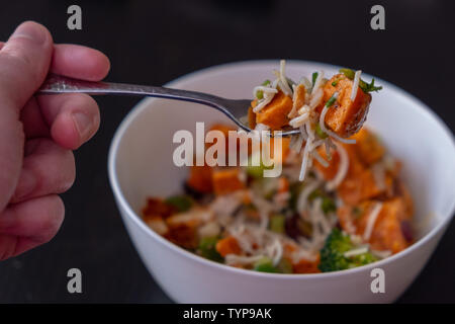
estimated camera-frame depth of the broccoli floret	48 centimeters.
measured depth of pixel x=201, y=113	58 centimeters.
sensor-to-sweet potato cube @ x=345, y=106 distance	41 centimeters.
